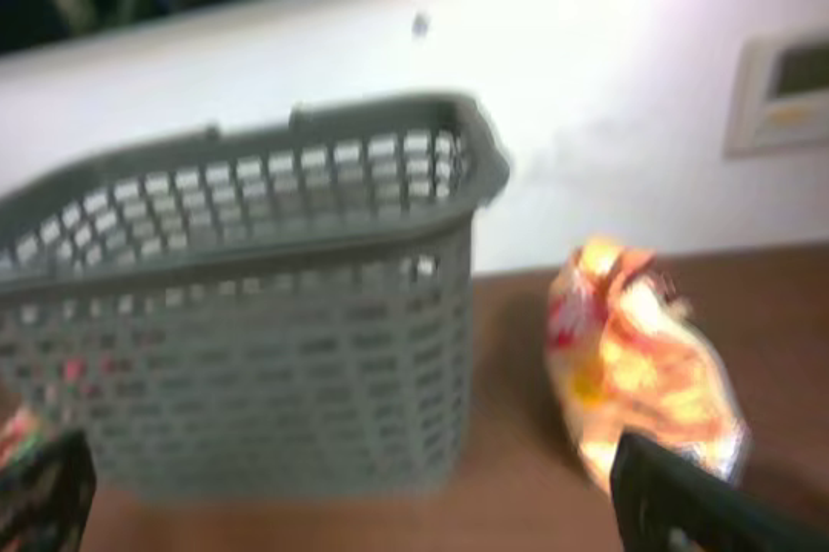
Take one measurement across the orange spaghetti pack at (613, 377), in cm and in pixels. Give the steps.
Real size ~ 12.3 cm
Edges: (559, 397), (708, 342)
Size in pixels = sqrt((708 - 559)**2 + (397 - 342)**2) = 159 px
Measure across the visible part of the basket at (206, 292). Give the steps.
Real size ~ 35.9 cm
Edges: (184, 137), (207, 495)
Size in pixels = sqrt((207 - 184)**2 + (495 - 137)**2) = 359 px
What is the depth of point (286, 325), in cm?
30.8
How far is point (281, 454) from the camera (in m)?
0.40
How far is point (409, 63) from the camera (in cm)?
57.7
